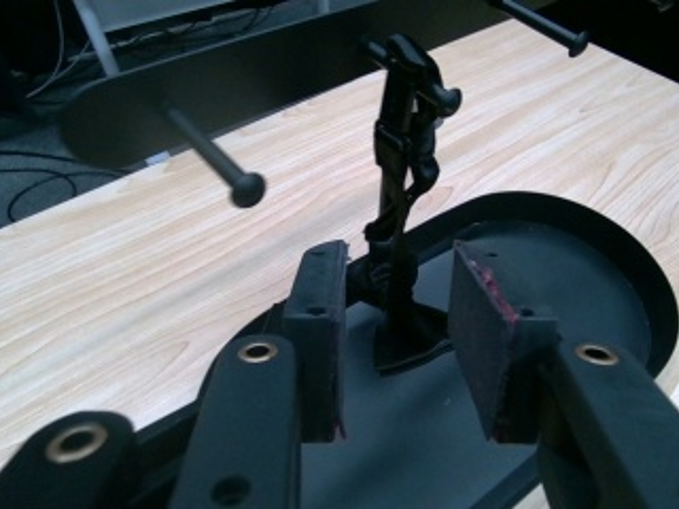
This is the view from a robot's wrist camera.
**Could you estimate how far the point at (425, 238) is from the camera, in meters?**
0.313 m

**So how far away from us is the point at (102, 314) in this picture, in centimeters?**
30.4 cm

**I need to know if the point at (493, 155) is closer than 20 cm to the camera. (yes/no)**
No

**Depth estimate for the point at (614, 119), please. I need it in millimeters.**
419 mm

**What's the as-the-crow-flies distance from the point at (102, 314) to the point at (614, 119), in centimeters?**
45.7 cm

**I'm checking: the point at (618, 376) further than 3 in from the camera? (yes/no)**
No

